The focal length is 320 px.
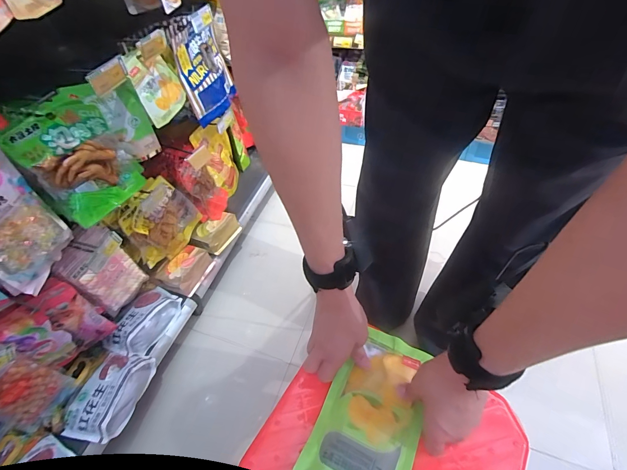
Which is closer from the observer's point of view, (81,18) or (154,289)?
(81,18)

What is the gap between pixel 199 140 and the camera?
42.87 inches

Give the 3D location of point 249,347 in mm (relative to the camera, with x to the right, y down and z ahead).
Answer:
(-202, 355, 1028)

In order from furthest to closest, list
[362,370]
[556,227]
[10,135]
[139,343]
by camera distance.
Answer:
[139,343] > [10,135] > [556,227] > [362,370]

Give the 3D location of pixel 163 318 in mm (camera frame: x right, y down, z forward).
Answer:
(-428, 237, 922)

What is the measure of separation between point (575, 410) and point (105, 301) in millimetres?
1297

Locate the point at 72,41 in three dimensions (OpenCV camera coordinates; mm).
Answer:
(-585, -470, 786)

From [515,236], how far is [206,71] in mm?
933

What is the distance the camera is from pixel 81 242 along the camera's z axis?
2.560 ft

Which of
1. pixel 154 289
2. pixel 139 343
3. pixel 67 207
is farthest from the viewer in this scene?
pixel 154 289

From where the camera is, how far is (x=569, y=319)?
0.661ft

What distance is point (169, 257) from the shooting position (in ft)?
3.346

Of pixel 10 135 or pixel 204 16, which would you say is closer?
pixel 10 135

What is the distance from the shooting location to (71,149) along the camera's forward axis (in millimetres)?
638

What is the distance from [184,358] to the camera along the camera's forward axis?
1008 millimetres

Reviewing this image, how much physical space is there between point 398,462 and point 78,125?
2.586 feet

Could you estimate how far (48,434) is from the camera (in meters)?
0.736

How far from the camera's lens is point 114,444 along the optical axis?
82.1cm

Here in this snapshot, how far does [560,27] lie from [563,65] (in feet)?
0.109

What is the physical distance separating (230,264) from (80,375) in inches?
21.32

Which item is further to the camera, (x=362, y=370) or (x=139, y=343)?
(x=139, y=343)

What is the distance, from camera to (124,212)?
0.885 m

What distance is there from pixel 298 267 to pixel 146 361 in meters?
0.560
